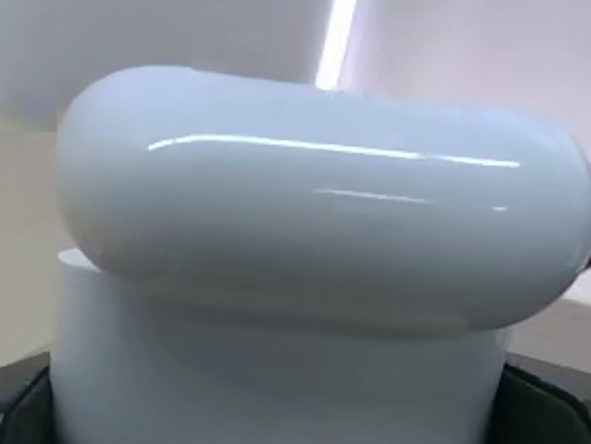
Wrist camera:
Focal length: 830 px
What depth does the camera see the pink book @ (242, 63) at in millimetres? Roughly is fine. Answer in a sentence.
I don't see the pink book anywhere in the frame.
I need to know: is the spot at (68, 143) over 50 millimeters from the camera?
Yes.
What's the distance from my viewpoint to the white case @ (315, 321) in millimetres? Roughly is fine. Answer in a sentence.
The white case @ (315, 321) has a depth from the camera of 82 millimeters.
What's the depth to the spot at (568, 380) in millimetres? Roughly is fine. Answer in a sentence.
The image puts the spot at (568, 380) at a depth of 89 millimeters.
